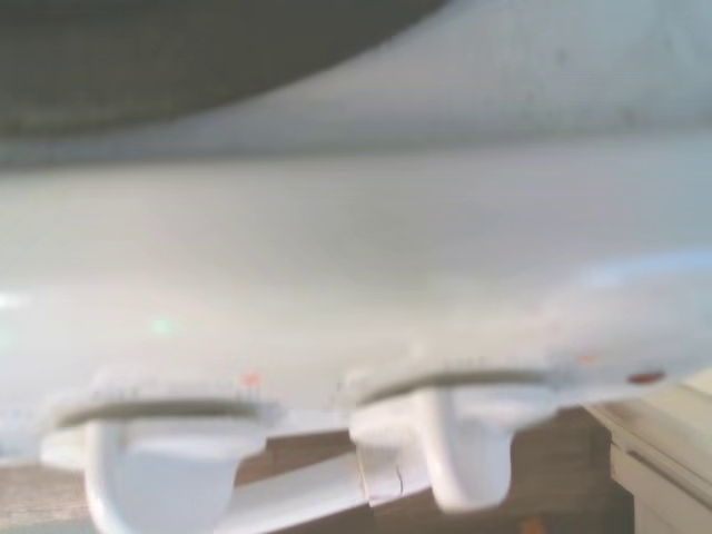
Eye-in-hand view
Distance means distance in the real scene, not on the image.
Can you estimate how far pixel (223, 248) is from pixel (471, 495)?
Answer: ~0.087 m.
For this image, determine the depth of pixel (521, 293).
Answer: ~0.108 m.
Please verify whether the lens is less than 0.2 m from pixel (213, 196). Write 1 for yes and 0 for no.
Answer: 1
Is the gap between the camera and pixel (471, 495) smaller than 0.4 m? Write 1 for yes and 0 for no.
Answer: 1
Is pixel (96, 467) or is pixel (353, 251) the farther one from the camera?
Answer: Pixel (96, 467).
